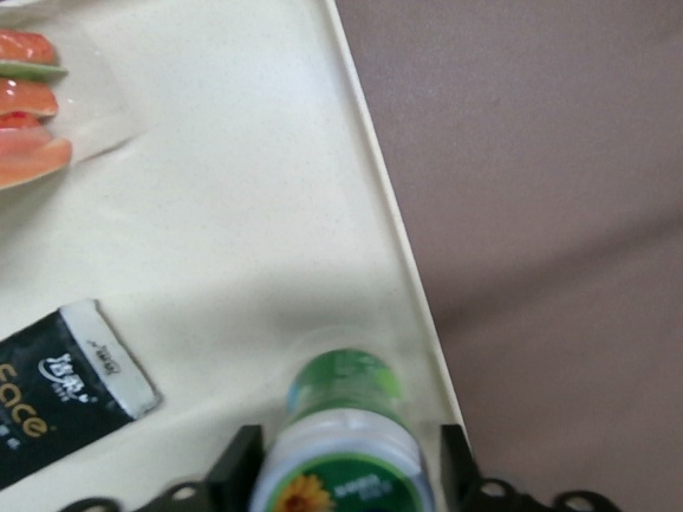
**What is the up/down distance the TCP must travel in the tool frame to align with the cream-beige tray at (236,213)?
A. up: 0.08 m
B. down: 0.08 m**
A. up: 0.08 m

**What's the horizontal offset of the cream-beige tray from the tool tip in this view?
A. right: 0.05 m
B. left: 0.05 m**
B. left: 0.05 m

**What is the forward (approach-axis) distance from the jaw tips to the cream-beige tray?
A. 0.05 m
B. 0.02 m**
A. 0.05 m

**Are the gripper fingertips closer than 0.058 m to the green gum?
A. Yes
B. No**
A. Yes

